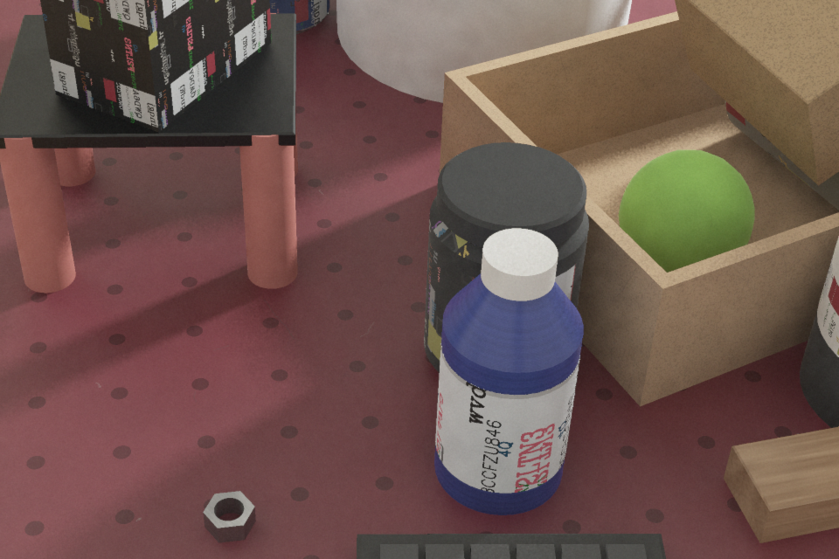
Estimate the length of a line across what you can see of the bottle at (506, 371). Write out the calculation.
Physical span ≈ 5.7 cm
Opposite edges: (439, 364), (576, 379)
Span in pixels = √((576 − 439)² + (379 − 364)²) = 138 px
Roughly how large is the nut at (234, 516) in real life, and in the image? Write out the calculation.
Physical span ≈ 2.2 cm
Opposite edges: (203, 519), (255, 514)
Span in pixels = √((255 − 203)² + (519 − 514)²) = 52 px
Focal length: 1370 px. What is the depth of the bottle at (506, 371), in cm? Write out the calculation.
Distance = focal length × physical span / span in pixels = 1370 × 5.7 / 138 = 56.6 cm
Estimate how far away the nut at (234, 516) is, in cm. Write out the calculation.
Distance = focal length × physical span / span in pixels = 1370 × 2.2 / 52 = 58.0 cm
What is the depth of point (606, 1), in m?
0.840
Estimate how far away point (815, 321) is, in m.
0.657
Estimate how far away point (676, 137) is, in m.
0.831
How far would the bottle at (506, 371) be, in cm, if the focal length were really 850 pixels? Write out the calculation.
Distance = focal length × physical span / span in pixels = 850 × 5.7 / 138 = 35.1 cm
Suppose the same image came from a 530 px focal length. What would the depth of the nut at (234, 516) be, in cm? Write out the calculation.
Distance = focal length × physical span / span in pixels = 530 × 2.2 / 52 = 22.4 cm
